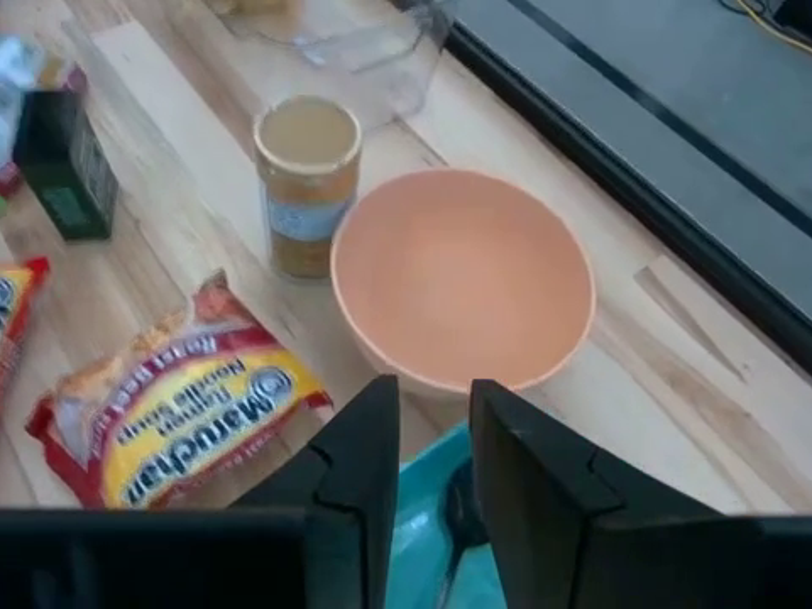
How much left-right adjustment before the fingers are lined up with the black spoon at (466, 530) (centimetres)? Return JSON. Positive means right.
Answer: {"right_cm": 3.2}
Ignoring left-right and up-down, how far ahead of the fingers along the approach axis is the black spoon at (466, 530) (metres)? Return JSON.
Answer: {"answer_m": 0.138}
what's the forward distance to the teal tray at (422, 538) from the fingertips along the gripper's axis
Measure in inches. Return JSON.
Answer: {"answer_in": 5.4}
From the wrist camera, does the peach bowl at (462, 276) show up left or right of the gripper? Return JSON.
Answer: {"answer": "right"}
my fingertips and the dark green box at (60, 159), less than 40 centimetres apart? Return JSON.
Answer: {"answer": true}
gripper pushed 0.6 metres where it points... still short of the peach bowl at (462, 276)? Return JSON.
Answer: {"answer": false}
